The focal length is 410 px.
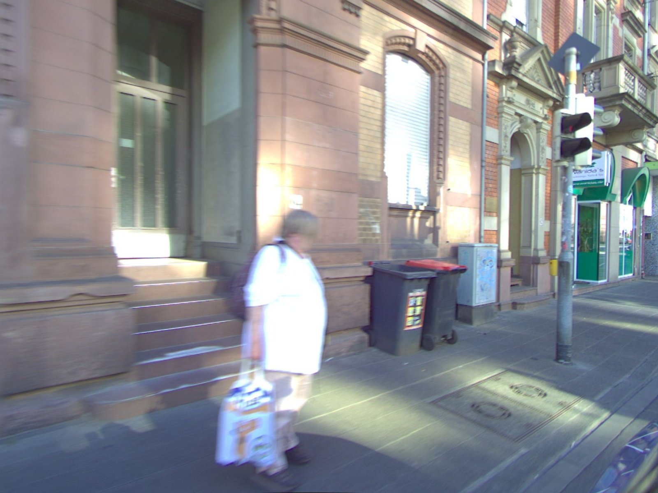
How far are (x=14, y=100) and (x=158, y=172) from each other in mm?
2698

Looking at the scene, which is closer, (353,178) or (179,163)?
(353,178)

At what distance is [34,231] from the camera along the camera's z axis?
2861 millimetres

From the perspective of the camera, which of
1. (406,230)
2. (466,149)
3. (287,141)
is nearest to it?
(287,141)

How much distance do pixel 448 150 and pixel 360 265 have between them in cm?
304

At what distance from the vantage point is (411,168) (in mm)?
6525

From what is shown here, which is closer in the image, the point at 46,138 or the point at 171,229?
the point at 46,138

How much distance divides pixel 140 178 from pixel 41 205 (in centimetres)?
247

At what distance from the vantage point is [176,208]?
5611 mm

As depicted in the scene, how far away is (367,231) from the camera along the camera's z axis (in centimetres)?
559

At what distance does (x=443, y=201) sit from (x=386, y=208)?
1399 mm

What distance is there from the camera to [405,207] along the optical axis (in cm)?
629

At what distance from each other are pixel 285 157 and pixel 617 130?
36.8ft

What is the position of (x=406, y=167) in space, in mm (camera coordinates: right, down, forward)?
(1216, -1202, 6465)

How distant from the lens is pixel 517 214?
9.42 meters

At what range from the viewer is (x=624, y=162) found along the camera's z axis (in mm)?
12604

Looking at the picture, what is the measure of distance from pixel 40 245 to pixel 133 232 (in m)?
2.47

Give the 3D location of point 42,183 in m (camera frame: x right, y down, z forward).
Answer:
(-2.10, -0.44, 2.89)

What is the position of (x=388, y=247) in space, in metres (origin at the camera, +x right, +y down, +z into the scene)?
(0.85, 0.01, 5.87)

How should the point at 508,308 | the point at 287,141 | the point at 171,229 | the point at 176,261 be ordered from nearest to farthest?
the point at 287,141 → the point at 176,261 → the point at 171,229 → the point at 508,308

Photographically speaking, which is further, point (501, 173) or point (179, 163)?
point (501, 173)

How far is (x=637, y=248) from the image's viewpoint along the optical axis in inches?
567

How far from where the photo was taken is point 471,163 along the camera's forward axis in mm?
7228
